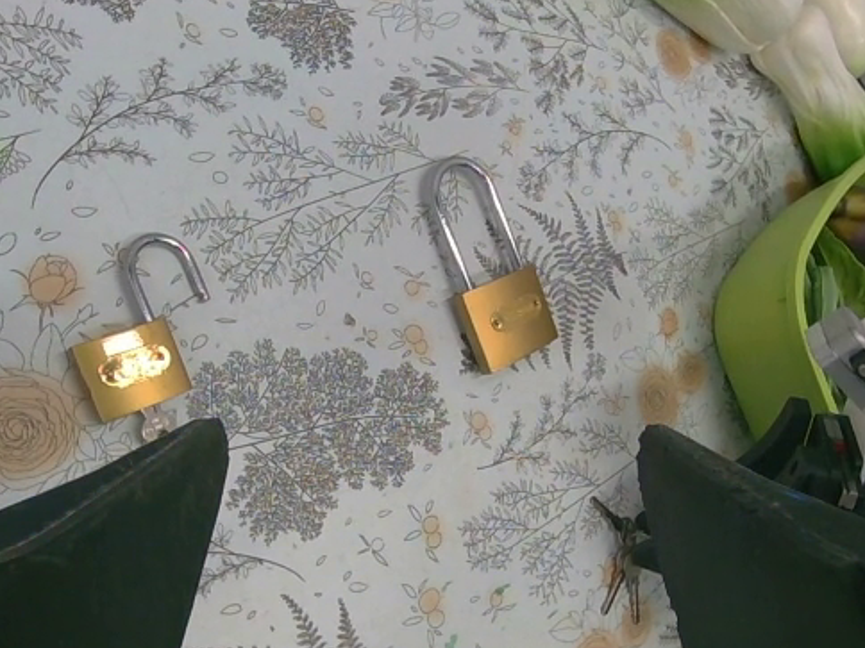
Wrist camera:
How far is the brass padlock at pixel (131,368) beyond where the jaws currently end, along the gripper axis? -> 8.4 cm
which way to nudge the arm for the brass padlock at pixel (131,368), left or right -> Left
